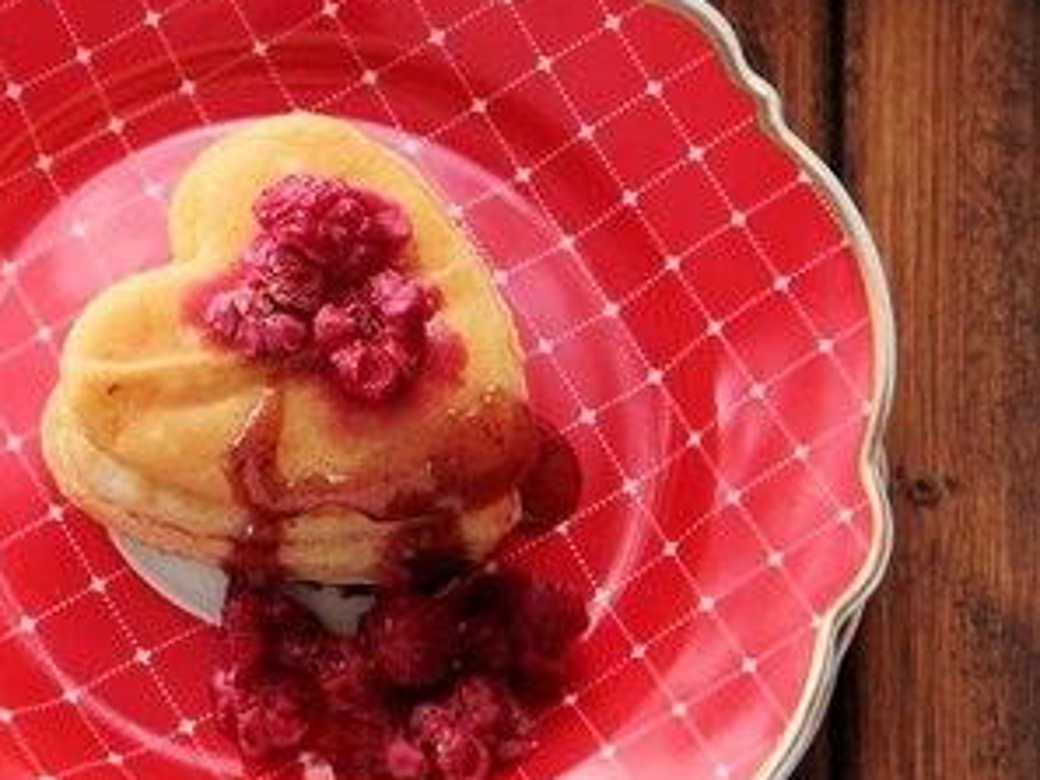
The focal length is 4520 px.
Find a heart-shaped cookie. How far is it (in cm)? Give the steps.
Position in the image: (306, 403)
Endpoints: (64, 362), (527, 407)
Apparent size = √((527 - 64)² + (407 - 362)²) = 465 px
True size ≈ 6.3 cm
Distance from the camera = focal length · true size / apparent size = 4520 · 6.3 / 465 = 61.2 cm
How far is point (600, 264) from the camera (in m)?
0.641
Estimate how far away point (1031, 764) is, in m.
0.640
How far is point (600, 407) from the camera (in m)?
0.637
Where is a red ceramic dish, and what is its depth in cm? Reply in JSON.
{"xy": [71, 641], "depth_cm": 62.6}
